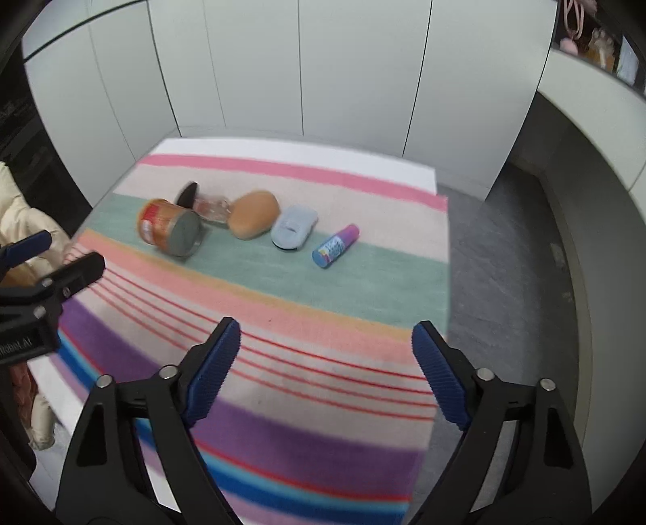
Depth of the striped cloth from the viewer in m? Reply in plain English.
Answer: It's 0.165 meters away.
Do you know how wide the rounded tan sponge is in m? Reply in plain English.
Answer: I'd put it at 0.063 meters.
Estimate the real-world distance between the striped cloth at pixel (x=317, y=427) and the rounded tan sponge at pixel (x=256, y=210). I need it in m. Reply in plain English.
Answer: 0.228 meters
